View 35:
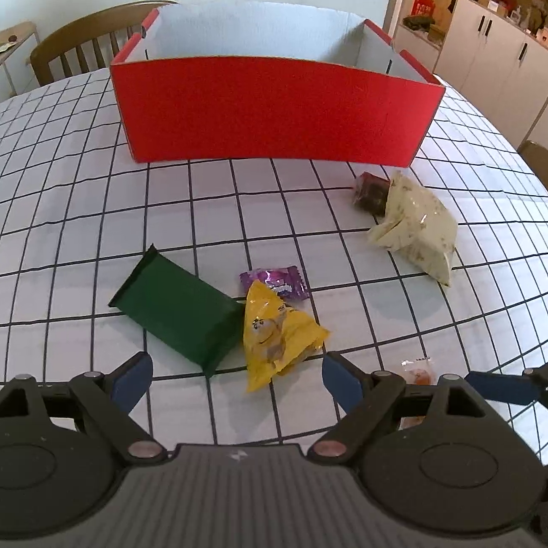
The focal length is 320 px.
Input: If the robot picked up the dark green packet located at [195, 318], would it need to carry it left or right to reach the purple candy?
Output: right
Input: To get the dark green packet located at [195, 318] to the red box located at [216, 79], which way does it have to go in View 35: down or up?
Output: up
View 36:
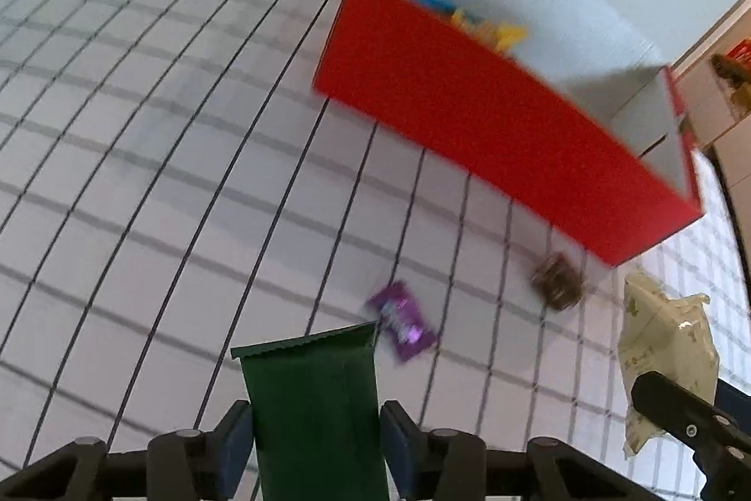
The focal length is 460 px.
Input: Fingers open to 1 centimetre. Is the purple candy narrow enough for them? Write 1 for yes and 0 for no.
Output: 0
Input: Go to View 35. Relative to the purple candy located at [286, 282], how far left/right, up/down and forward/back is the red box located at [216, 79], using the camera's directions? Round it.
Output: 5 centimetres left, 15 centimetres up, 2 centimetres back
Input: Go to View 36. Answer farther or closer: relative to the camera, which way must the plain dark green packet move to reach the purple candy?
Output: farther
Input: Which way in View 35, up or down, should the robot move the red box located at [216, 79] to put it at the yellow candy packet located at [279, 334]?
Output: down
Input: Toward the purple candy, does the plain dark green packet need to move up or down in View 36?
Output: up
